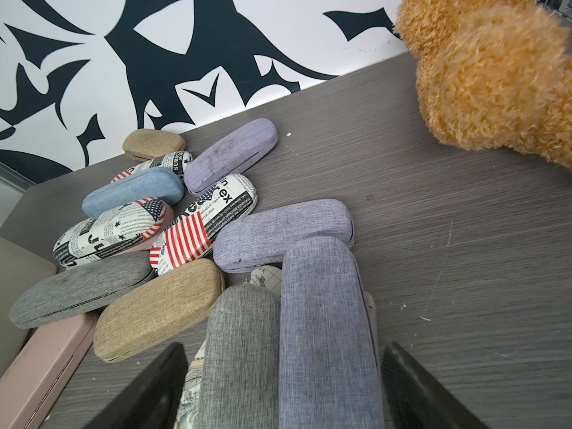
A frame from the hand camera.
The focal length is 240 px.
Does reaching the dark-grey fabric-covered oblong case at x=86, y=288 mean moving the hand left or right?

left

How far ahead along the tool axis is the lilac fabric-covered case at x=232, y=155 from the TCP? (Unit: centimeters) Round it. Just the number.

28

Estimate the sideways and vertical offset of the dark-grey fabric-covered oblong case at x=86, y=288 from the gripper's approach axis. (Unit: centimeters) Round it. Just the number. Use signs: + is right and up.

-23, -11

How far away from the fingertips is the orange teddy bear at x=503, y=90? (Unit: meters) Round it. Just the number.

0.17

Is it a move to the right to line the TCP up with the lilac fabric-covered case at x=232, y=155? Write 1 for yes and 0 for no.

0

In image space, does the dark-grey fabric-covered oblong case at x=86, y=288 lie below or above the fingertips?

above

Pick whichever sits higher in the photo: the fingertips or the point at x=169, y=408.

the fingertips

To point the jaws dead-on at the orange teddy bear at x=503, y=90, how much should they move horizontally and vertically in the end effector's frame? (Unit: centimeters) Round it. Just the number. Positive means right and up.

11, 9

